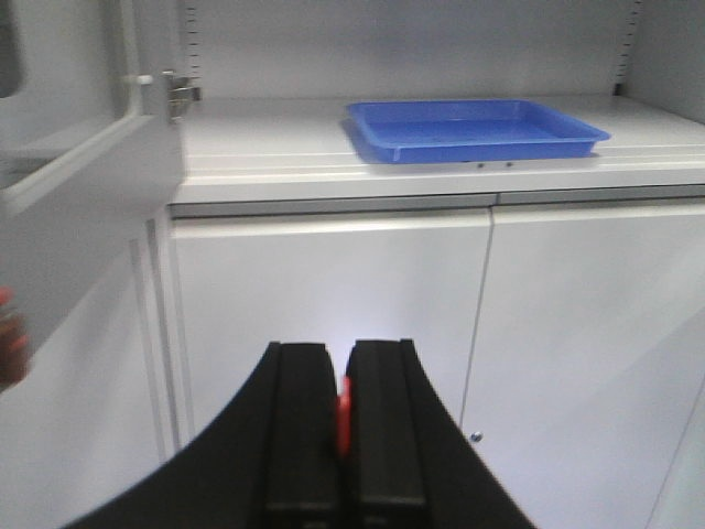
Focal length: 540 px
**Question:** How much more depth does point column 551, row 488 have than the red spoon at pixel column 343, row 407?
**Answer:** Point column 551, row 488 is farther by 864 millimetres.

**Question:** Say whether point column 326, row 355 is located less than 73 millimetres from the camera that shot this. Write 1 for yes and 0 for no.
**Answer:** 0

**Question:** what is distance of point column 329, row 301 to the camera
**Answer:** I'd say 732 millimetres.

